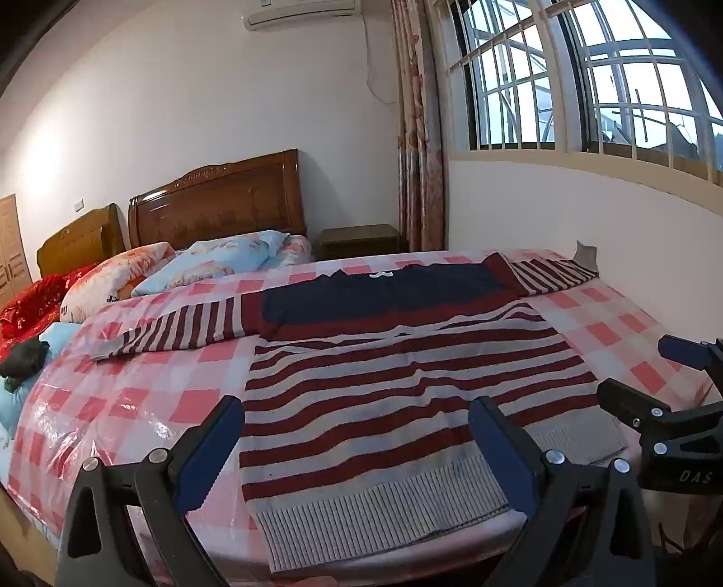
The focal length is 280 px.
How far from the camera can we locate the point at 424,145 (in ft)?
4.054

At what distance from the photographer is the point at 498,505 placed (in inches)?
5.38

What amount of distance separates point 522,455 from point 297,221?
1.806m

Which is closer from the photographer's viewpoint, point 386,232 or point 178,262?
point 178,262

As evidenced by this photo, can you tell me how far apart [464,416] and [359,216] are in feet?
5.818

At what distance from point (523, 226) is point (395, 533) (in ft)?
2.929

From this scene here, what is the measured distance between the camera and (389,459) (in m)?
0.181

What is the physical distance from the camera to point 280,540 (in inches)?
5.26

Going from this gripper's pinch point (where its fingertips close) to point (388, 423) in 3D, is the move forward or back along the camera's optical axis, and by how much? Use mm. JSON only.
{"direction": "forward", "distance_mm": 75}

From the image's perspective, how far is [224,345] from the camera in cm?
35.1

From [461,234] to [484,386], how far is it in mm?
1190

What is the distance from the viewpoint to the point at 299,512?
0.501 feet

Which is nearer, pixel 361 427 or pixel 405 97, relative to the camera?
pixel 361 427

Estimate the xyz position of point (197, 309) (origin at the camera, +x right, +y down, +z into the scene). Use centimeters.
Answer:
(-28.6, -0.8, 43.8)

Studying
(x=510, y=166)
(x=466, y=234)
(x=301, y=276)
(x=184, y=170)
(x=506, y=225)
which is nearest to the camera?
(x=301, y=276)

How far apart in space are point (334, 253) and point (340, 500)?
4.982 feet

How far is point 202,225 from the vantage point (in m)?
1.614

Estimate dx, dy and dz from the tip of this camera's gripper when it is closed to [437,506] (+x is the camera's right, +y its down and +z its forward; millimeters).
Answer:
(52, 92, 15)

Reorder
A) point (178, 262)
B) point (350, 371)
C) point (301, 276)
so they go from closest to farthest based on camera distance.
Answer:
point (350, 371)
point (301, 276)
point (178, 262)

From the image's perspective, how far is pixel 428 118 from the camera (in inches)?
45.29

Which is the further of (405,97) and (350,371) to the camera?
(405,97)

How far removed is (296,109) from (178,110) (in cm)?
91.3

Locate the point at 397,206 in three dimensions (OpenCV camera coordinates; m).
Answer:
(0.269, -0.735, 1.786)

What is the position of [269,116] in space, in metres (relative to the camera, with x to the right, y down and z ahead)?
(-0.582, -1.304, 1.424)

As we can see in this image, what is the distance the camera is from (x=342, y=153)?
159.4 cm

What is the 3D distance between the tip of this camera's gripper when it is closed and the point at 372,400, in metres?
0.105

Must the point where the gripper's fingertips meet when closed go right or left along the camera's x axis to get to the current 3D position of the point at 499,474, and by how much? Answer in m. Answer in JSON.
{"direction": "right", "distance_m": 0.046}
